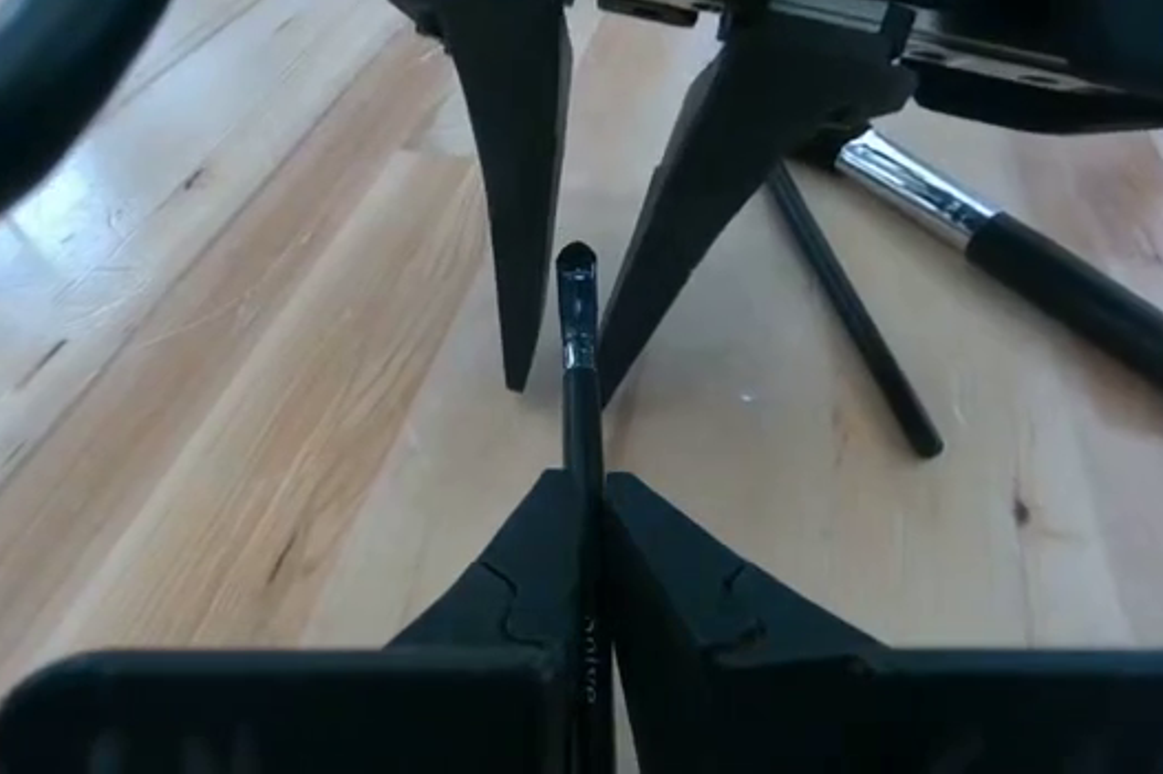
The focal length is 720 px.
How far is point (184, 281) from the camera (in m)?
0.191
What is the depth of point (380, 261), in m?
0.191
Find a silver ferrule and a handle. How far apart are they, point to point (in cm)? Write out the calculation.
Silver ferrule: at (888, 170), depth ~ 19.2 cm
Handle: at (1016, 254), depth ~ 16.5 cm
Offset in the image plane ~ 3.2 cm
Depth offset = 19.2 - 16.5 = 2.7 cm
Straight-line distance = sqrt(offset in the image plane**2 + depth offset**2) = sqrt(3.2**2 + 2.7**2) = 4.2 cm
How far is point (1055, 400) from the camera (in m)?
0.147
